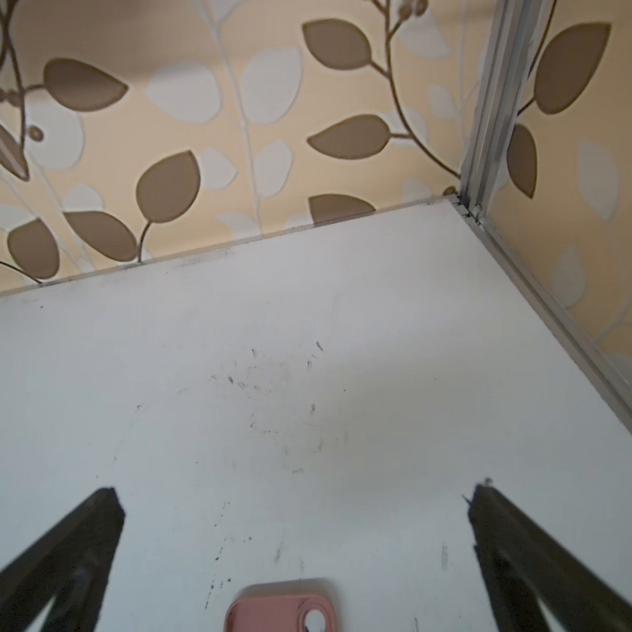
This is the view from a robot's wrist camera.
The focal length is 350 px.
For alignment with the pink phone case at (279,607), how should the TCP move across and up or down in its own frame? 8 mm left, then 190 mm down
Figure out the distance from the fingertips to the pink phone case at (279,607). 201 mm
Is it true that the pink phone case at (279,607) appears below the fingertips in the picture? yes
